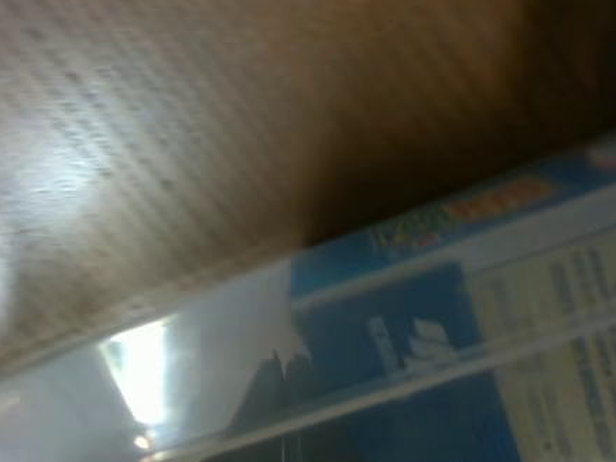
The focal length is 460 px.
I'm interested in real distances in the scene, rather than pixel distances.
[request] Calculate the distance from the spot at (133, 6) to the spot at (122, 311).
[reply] Roughly 70 millimeters
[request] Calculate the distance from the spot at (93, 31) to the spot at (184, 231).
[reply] Roughly 46 millimeters
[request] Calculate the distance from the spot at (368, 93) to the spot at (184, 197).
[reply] Roughly 46 millimeters
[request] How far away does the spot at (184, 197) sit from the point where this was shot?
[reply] Roughly 103 millimeters
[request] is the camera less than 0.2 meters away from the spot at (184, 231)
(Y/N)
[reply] Y
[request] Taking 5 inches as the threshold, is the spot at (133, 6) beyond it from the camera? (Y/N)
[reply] N
